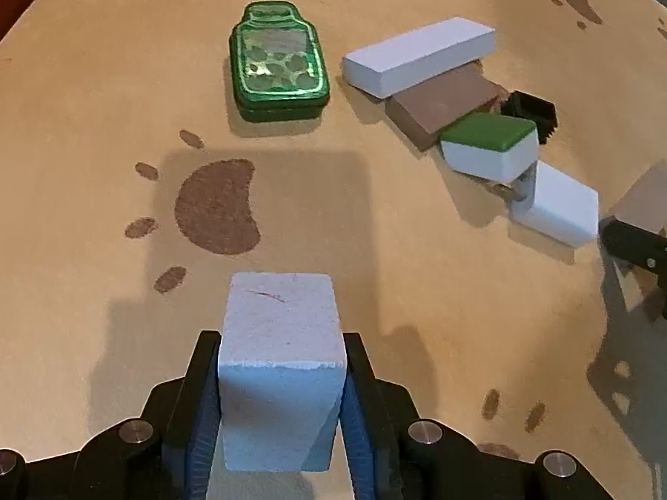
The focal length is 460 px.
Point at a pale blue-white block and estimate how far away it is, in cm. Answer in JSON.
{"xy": [280, 370], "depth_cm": 9.7}
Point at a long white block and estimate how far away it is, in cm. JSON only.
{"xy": [417, 55], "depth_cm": 20.3}
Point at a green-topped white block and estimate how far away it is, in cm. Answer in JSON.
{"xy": [491, 147], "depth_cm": 17.6}
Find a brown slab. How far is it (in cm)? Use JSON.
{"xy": [447, 103], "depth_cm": 20.6}
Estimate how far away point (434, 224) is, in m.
0.195
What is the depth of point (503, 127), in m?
0.183
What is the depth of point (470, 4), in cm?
26.1
